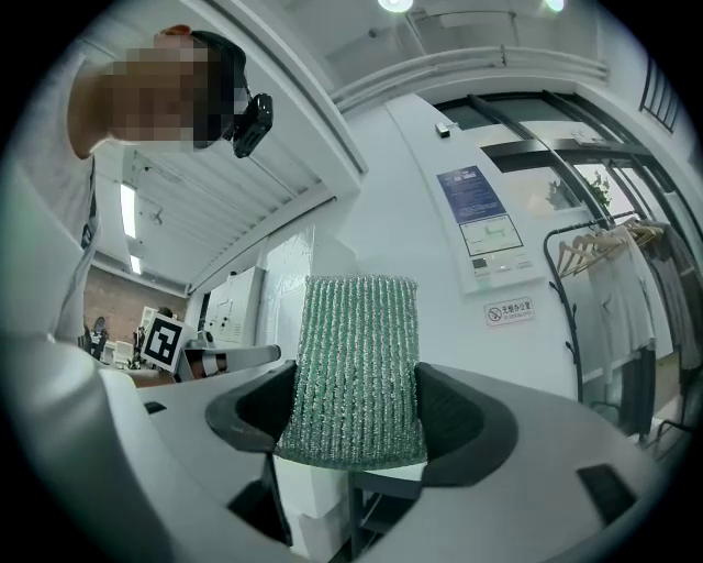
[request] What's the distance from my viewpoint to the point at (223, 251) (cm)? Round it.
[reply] 233 cm
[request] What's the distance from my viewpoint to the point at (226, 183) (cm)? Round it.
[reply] 132 cm
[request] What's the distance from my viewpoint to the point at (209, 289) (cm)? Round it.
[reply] 310 cm
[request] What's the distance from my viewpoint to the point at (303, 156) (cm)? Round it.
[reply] 101 cm
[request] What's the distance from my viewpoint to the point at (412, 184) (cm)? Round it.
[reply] 107 cm
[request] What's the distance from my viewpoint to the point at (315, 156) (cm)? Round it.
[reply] 102 cm
